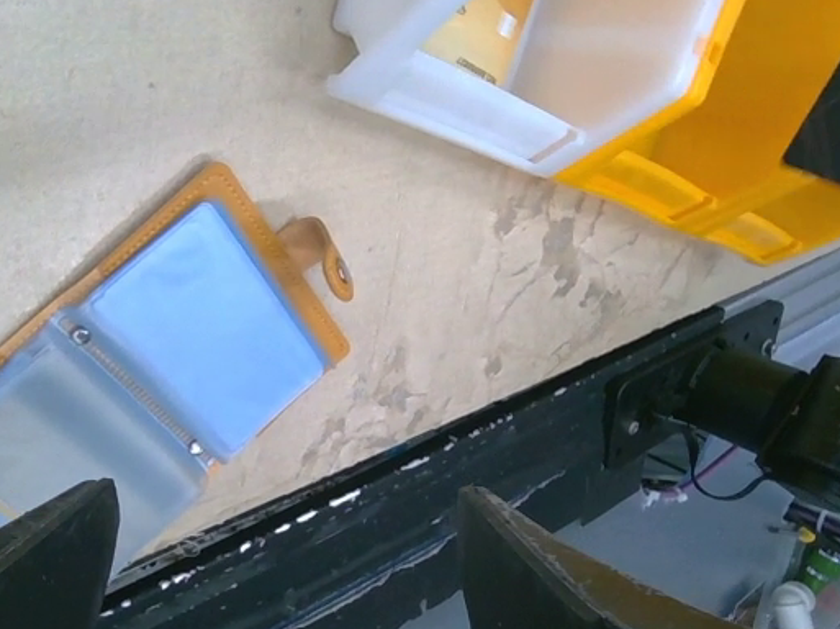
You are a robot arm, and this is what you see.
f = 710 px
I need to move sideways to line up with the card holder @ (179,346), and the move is 0.04 meters left.
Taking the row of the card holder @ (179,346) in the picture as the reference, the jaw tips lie below it.
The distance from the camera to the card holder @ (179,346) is 0.26 meters.
